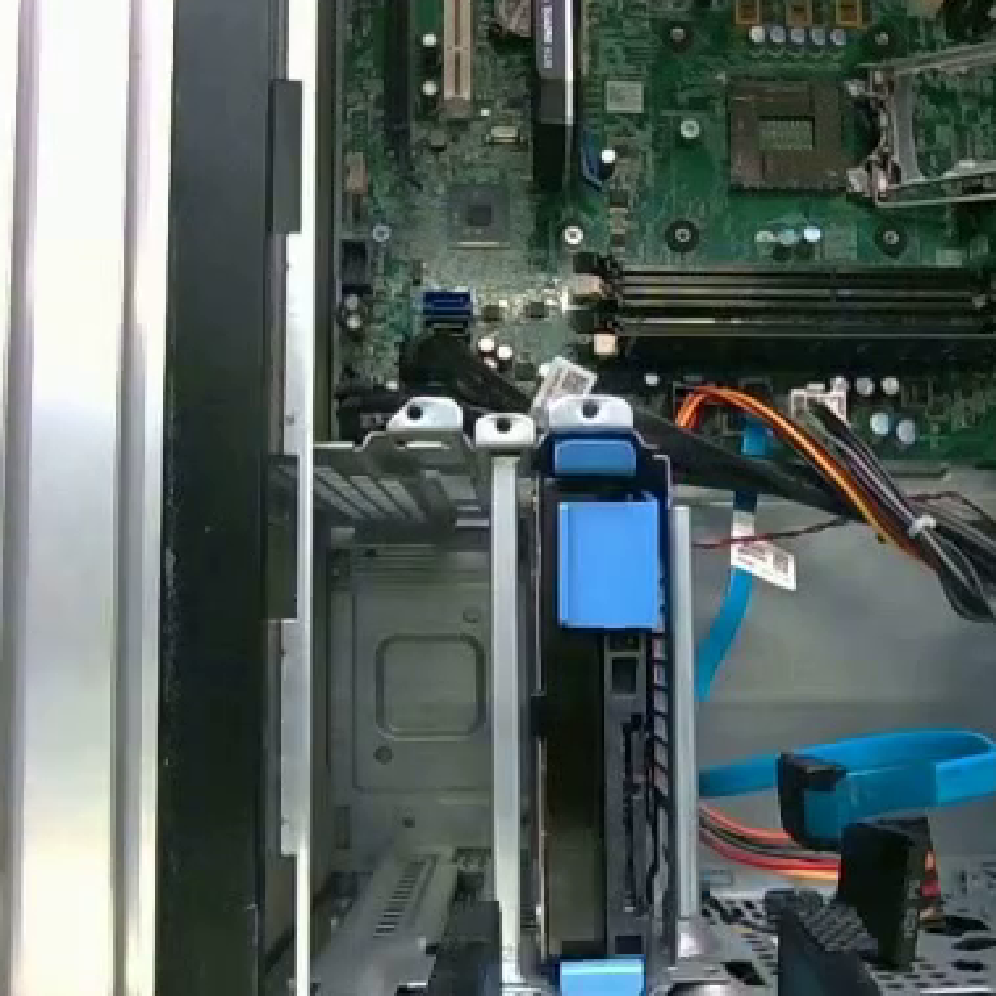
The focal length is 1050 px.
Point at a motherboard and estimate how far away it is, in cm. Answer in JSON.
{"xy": [621, 172], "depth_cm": 36.8}
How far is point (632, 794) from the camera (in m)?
0.216
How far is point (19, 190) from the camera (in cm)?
37.4
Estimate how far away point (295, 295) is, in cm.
20.6
